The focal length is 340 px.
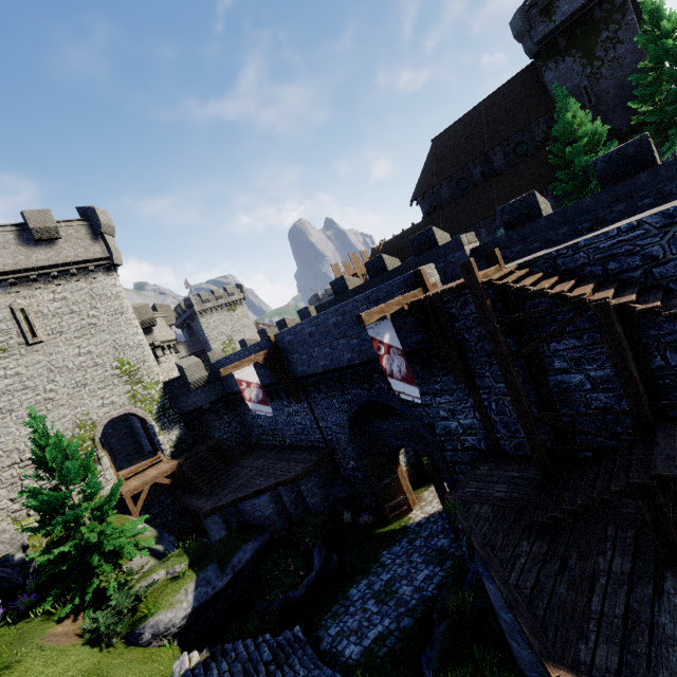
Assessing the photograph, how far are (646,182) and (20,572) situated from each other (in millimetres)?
26976

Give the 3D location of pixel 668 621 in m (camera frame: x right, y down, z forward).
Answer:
(5.29, 4.55, 5.44)

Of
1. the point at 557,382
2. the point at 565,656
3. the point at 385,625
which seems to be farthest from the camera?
the point at 385,625

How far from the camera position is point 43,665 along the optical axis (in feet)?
33.4

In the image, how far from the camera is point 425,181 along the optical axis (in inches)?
1526

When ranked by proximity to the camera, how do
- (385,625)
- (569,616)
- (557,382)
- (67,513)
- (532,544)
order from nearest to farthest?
(569,616) < (532,544) < (557,382) < (385,625) < (67,513)

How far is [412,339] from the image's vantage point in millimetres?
12117

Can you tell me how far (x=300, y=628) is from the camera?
40.7 ft

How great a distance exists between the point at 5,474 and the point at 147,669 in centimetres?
1403

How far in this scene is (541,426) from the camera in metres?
10.4

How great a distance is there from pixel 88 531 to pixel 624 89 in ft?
143

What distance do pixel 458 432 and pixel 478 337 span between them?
155 inches

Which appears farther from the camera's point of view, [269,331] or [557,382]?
[269,331]

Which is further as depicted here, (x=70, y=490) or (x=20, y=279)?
(x=20, y=279)

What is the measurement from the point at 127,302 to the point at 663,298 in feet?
90.0

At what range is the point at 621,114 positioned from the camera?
86.7ft

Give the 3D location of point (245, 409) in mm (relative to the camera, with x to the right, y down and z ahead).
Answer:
(-6832, 5270, 24984)

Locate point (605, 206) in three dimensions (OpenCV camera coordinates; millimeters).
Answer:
(8217, -4052, 10414)

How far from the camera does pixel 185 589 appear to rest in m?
12.9

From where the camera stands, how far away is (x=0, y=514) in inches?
680

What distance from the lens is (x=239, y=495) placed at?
1739 centimetres

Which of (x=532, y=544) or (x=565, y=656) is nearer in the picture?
(x=565, y=656)

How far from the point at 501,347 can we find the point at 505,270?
215cm
